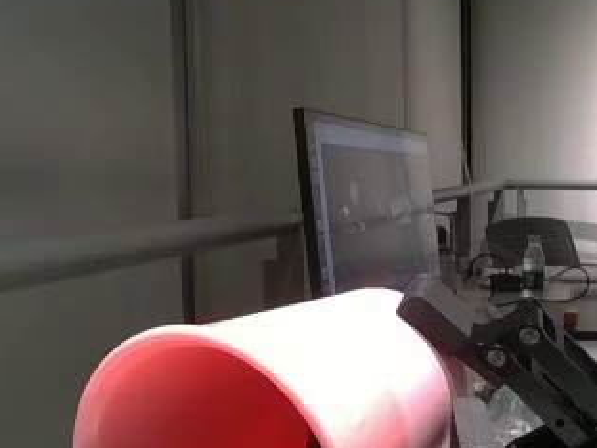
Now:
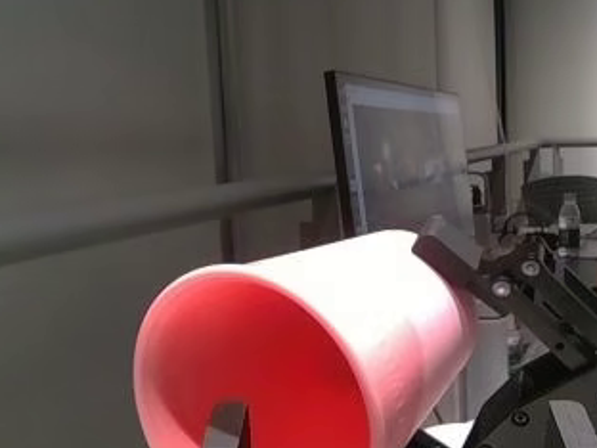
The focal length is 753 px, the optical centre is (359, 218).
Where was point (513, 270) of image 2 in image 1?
[510, 338]
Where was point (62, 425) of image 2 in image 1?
out of view
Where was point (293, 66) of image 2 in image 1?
[261, 101]
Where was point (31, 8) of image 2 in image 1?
out of view
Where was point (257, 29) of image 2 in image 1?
[225, 63]
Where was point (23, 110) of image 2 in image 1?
out of view
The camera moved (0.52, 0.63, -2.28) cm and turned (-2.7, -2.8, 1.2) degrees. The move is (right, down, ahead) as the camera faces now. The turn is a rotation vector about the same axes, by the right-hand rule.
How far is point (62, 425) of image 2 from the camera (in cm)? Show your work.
In image 1: out of view, so can't triangulate
Estimated depth ~ 101.5 cm
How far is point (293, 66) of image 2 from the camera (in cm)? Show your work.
In image 1: (261, 101)
Lens distortion: small
Without the rotation = (261, 101) rotated by (2.7, 2.8, -1.2) degrees = (295, 67)
Disparity in x = 295 - 293 = 2 px, too small to triangulate
Estimated depth ~ 158.0 cm
